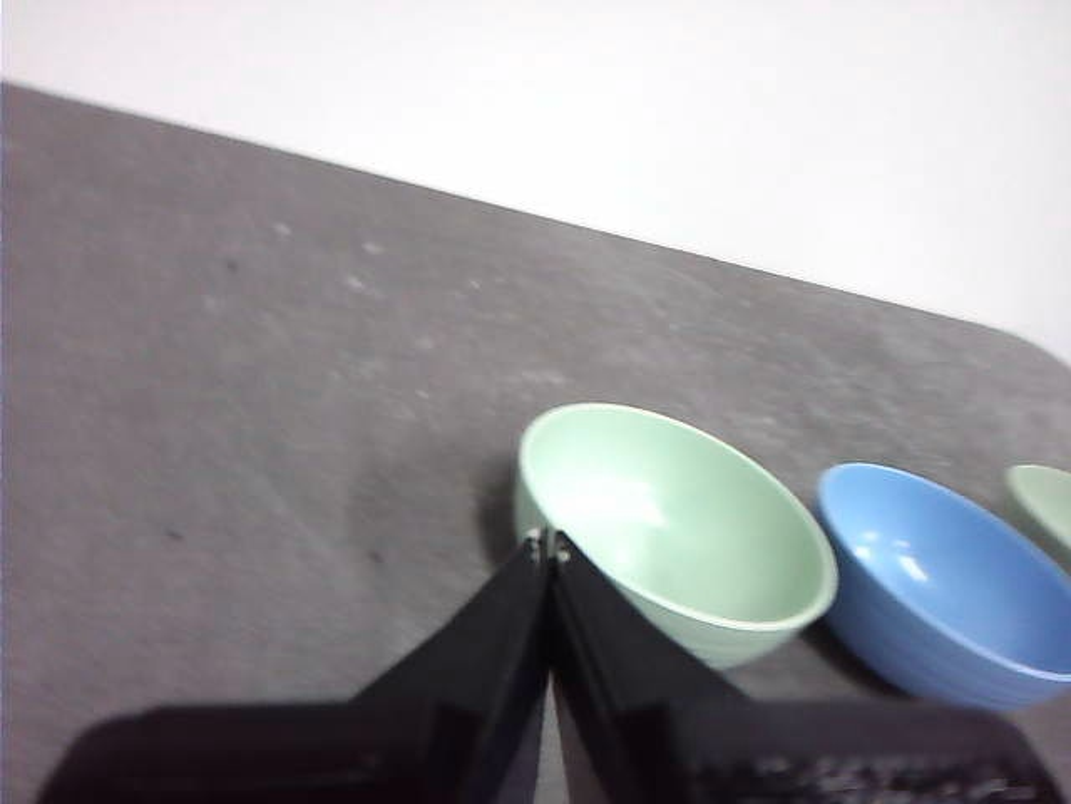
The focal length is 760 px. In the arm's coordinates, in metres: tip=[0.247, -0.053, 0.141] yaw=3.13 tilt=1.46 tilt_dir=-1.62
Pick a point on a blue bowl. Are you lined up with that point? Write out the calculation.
Blue bowl: at (946, 578)
Spot straight below the gripper: below the picture
Offset right in the picture ≈ 0.263 m
Offset up in the picture ≈ 0.218 m
Picture right, in the arm's axes = (cos(yaw), sin(yaw)) = (cos(3.13), sin(3.13)) = (-1.000, 0.012)
Picture up, in the arm's axes = (-sin(yaw), cos(yaw)) = (-0.012, -1.000)
Move = offset right × picture right + offset up × picture up = 0.263 × (-1.000, 0.012) + 0.218 × (-0.012, -1.000) = (-0.266, -0.215) m
Goal = tip + move = (0.247, -0.053) + (-0.266, -0.215) = (-0.019, -0.268) m
Distance to move = √((-0.266)² + (-0.215)²) = 0.342 m
Lined up (within 0.02 m)? 0.342 ≥ 0.02, so no
